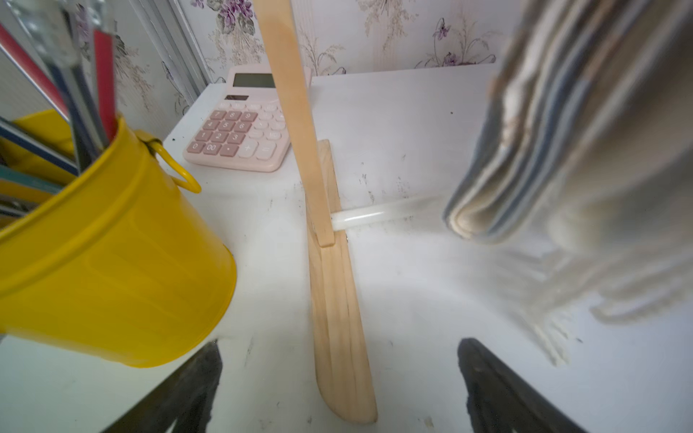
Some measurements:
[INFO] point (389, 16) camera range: 349 mm
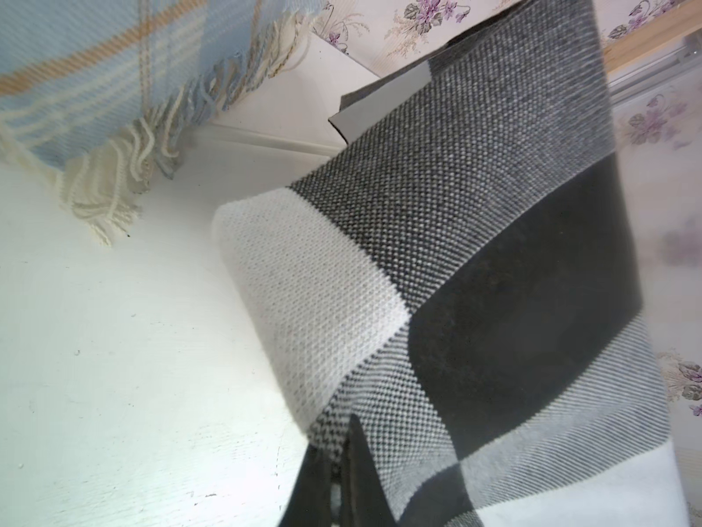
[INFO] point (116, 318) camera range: 248 mm
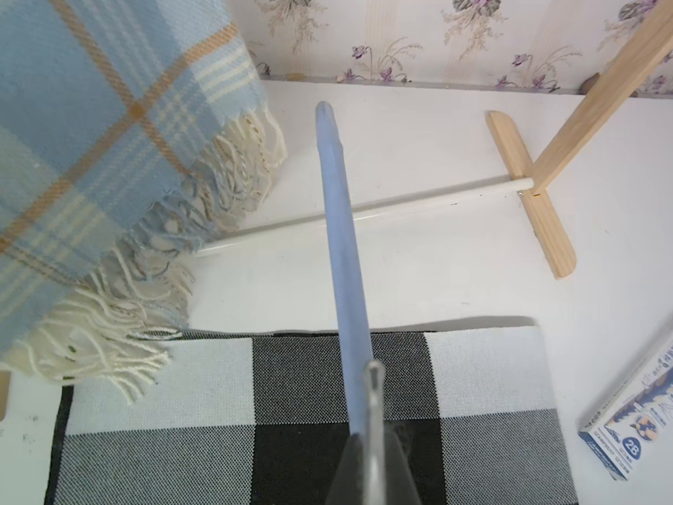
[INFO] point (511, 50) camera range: 481 mm
